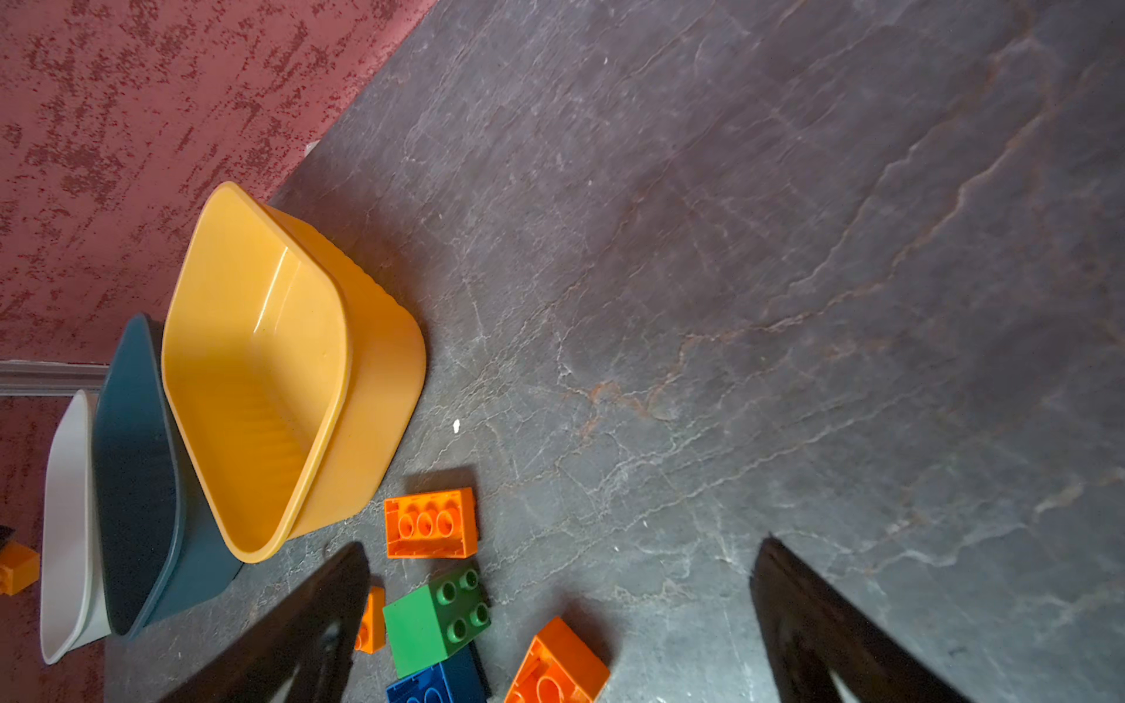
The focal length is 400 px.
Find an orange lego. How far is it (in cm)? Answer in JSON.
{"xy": [431, 521], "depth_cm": 22.3}
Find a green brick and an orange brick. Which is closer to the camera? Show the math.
Green brick: pixel (439, 616), depth ≈ 19.1 cm
Orange brick: pixel (372, 645), depth ≈ 24.2 cm
Compare the depths: 19.1 < 24.2
Answer: green brick
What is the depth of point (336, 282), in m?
0.204
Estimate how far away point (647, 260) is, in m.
0.186
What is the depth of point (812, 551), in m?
0.142
